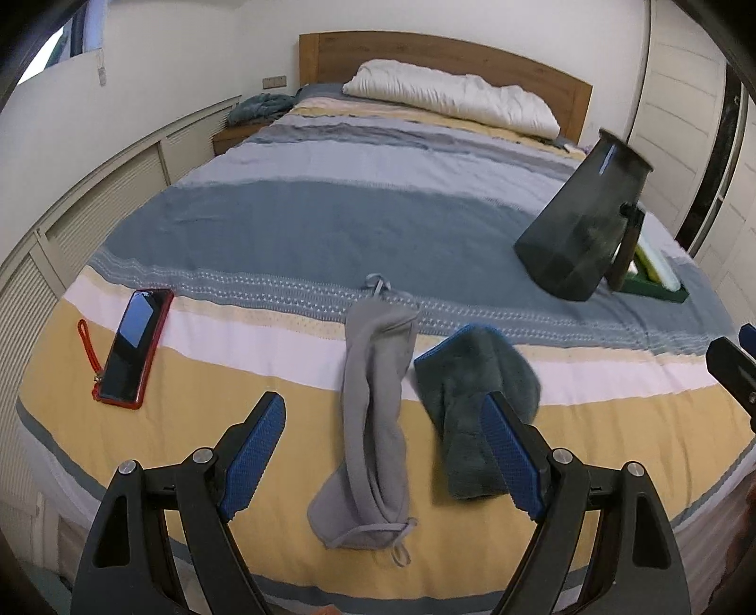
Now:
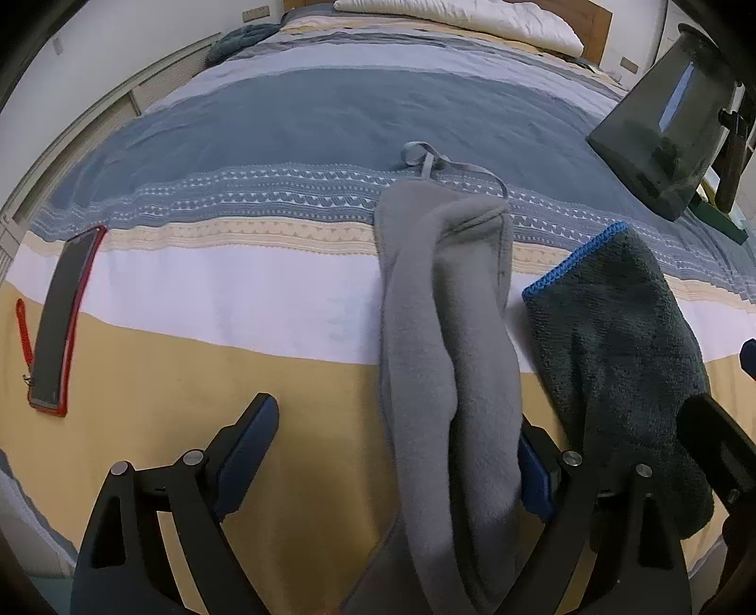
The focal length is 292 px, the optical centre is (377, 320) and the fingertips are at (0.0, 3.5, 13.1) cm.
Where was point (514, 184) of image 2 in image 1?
[433, 296]
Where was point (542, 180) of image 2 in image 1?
[454, 291]
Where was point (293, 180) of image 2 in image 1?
[304, 292]
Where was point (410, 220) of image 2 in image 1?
[363, 323]
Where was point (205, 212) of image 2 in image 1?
[253, 303]
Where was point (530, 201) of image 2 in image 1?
[439, 308]
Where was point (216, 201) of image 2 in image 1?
[260, 298]
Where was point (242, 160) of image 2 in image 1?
[271, 268]
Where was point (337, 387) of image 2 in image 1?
[321, 400]
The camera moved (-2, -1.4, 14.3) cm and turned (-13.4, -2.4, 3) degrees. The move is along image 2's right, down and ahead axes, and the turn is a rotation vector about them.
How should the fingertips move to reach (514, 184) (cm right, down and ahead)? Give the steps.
Same point in image 1: (433, 296)
Lens distortion: too large to triangulate
Depth by eye ≈ 16.4 cm
Right of the camera ≈ 9.2 cm
Down from the camera ≈ -9.1 cm
Offset = (right, down, depth) − fingertips = (9.2, -9.1, 16.4) − (0.0, 3.5, 13.1) = (9.2, -12.6, 3.3) cm
Would the fingertips close on that exact spot? no
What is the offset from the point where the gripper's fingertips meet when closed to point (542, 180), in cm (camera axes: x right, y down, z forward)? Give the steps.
Same point in image 1: (454, 291)
Lens distortion: too large to triangulate
Depth by eye ≈ 16.8 cm
Right of the camera ≈ 11.8 cm
Down from the camera ≈ -10.0 cm
Offset = (right, down, depth) − fingertips = (11.8, -10.0, 16.8) − (0.0, 3.5, 13.1) = (11.8, -13.5, 3.7) cm
Would the fingertips close on that exact spot? no
